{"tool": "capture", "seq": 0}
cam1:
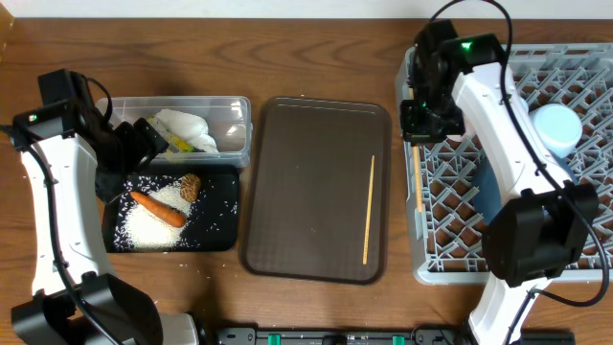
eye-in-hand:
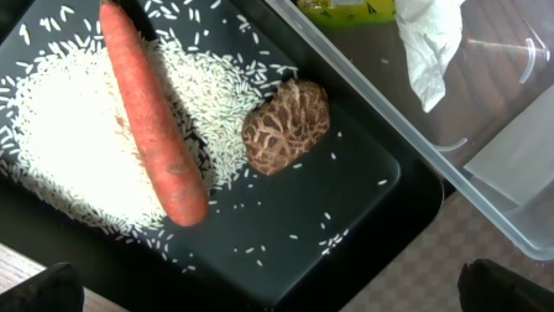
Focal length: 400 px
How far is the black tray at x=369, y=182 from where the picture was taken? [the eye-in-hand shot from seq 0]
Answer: 29.2 cm.
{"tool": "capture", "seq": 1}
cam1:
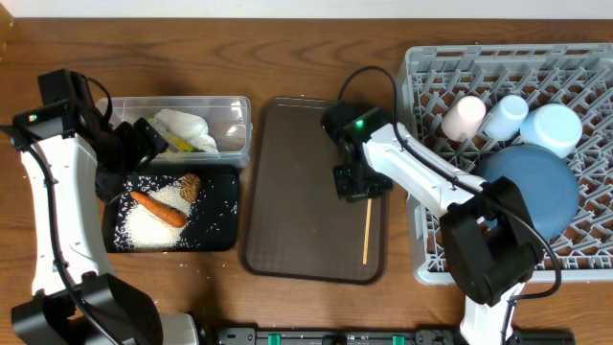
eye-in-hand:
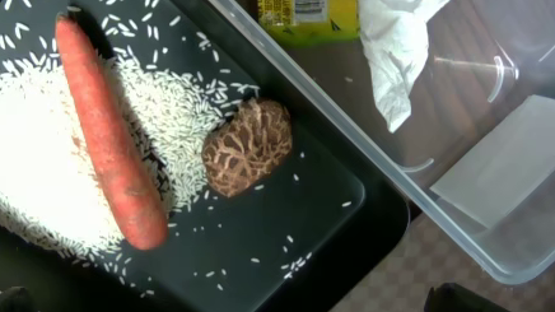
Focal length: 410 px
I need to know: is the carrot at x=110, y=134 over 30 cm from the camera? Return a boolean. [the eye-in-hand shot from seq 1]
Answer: False
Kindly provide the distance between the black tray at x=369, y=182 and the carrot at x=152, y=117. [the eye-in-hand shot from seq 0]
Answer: 15.8 cm.
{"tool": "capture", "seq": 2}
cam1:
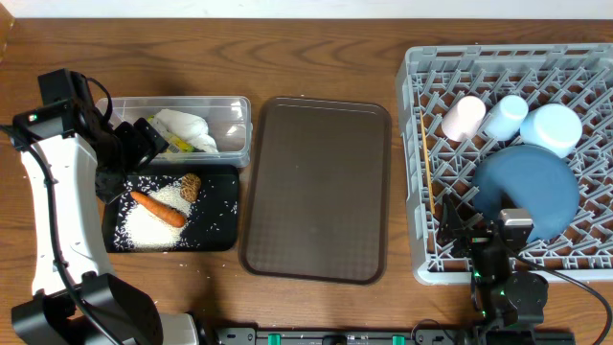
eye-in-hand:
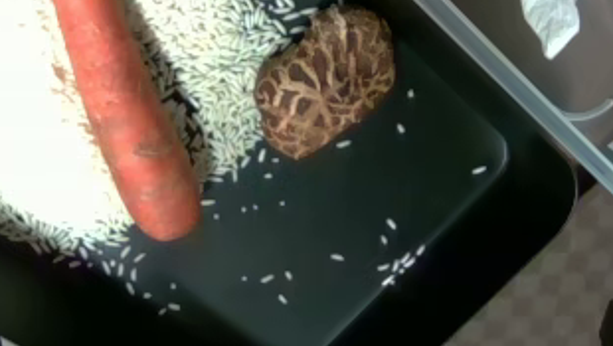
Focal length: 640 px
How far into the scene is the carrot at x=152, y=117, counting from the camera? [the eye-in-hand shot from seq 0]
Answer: 21.9 cm.
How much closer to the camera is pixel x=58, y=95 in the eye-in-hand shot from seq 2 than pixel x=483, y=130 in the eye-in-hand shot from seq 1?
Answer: 6.4 cm.
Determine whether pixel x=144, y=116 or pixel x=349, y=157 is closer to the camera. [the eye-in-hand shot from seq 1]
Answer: Pixel x=144, y=116.
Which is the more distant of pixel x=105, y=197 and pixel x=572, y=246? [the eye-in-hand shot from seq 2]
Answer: Pixel x=572, y=246.
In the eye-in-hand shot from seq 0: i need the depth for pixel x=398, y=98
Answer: 27.2 cm.
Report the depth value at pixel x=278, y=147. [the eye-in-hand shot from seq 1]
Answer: 24.6 cm.
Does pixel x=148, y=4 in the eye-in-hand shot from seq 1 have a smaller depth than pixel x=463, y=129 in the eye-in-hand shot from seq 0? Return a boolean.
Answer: True
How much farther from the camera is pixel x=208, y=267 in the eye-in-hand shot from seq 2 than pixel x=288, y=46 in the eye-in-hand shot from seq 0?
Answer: 5.1 cm.
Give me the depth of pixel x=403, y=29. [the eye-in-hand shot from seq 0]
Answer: 23.8 cm.
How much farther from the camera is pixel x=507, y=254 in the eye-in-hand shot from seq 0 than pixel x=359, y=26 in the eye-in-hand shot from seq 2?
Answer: 11.2 cm.
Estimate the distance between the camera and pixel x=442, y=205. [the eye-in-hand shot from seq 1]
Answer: 28.8 cm.
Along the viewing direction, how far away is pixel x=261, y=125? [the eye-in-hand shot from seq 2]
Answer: 24.9 cm.
